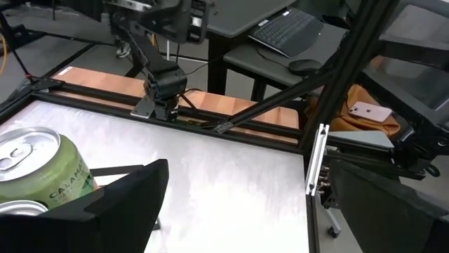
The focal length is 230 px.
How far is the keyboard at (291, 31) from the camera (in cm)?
89.7
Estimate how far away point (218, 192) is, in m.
0.462
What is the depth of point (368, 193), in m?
0.080
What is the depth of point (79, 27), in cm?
282.6
